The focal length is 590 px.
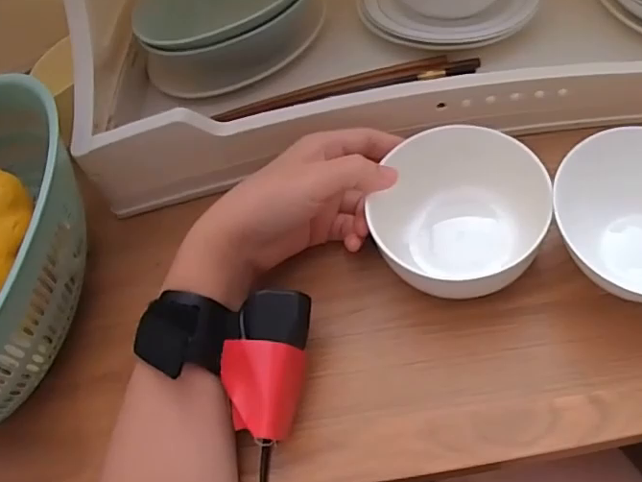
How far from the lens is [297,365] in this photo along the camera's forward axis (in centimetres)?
31.2

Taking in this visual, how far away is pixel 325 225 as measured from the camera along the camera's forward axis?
0.367 m

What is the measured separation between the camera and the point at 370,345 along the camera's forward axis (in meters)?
0.340

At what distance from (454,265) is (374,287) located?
5.2 cm

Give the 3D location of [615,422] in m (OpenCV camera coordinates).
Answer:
(0.155, 0.098, 0.278)

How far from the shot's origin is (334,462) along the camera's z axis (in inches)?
12.29

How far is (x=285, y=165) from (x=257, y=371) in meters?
0.112

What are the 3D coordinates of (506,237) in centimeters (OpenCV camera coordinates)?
(10.9, -0.3, 33.9)

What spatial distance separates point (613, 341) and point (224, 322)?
0.713 feet

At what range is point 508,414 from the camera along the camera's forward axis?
0.975 ft

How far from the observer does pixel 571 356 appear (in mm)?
307

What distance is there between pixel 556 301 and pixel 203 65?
340 millimetres

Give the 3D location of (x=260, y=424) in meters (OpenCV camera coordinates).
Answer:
(-0.034, 0.089, 0.290)

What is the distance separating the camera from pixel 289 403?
1.015 feet

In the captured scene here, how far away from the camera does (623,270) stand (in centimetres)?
31.2

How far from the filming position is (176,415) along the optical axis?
0.283 meters
